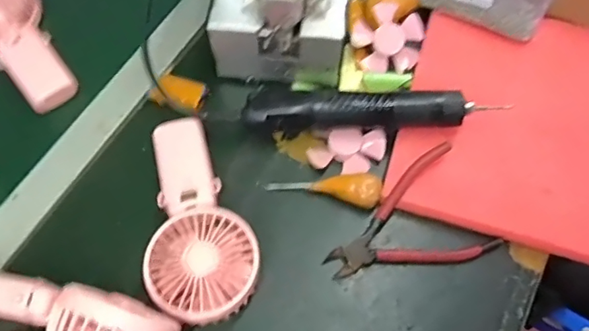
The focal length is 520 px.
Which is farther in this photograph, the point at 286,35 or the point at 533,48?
the point at 533,48

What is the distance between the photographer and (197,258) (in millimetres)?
400

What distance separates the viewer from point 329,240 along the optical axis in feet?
1.490

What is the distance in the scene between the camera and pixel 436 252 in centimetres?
44.9

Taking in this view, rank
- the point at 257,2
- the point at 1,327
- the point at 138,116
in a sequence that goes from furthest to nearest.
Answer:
1. the point at 138,116
2. the point at 257,2
3. the point at 1,327

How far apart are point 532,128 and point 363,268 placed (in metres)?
0.214

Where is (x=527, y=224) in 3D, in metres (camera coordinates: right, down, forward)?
(0.205, 0.052, 0.455)

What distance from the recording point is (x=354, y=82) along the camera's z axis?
0.532 m

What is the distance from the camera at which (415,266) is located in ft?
1.468

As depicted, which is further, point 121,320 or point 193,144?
point 193,144

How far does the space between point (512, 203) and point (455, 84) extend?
4.99 inches

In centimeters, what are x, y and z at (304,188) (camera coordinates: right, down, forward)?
(0.9, 2.1, 47.4)

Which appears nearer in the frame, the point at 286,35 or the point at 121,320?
the point at 121,320

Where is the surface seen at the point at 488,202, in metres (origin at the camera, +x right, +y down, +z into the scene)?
(0.175, 0.033, 0.467)

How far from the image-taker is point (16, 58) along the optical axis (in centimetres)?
51.7

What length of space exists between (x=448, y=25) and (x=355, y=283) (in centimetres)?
28.5

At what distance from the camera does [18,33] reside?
20.67 inches

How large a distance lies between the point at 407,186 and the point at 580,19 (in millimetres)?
268

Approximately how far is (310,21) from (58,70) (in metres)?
0.260

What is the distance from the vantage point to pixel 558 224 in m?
0.452

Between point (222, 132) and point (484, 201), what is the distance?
0.248m

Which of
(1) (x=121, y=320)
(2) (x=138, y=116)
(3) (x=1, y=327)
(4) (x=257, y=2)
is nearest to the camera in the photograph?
(1) (x=121, y=320)

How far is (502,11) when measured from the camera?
52.2cm
